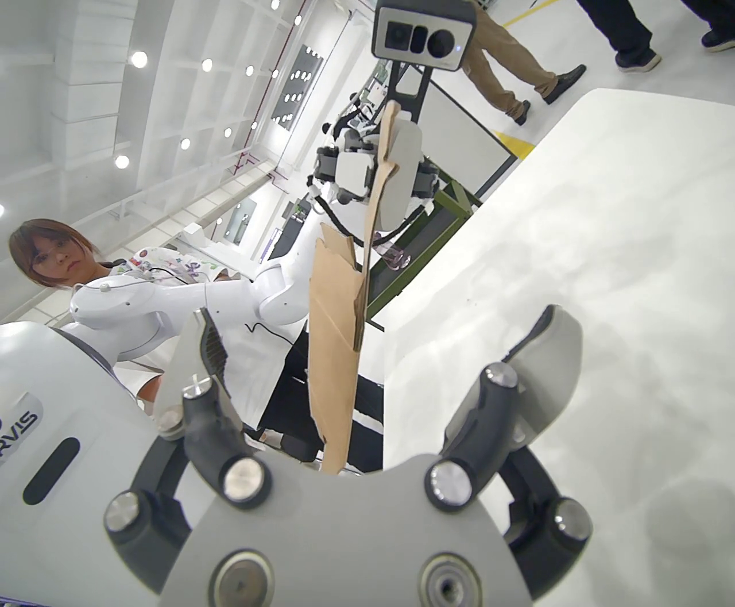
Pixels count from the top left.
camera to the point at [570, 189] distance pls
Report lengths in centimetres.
roughly 35.3 centimetres
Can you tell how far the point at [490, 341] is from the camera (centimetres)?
roughly 36.6 centimetres
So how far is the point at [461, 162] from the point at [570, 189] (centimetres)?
roughly 115.6 centimetres
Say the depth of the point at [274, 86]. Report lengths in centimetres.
roughly 564.7 centimetres
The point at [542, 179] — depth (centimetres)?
roughly 40.7 centimetres
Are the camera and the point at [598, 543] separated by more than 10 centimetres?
yes
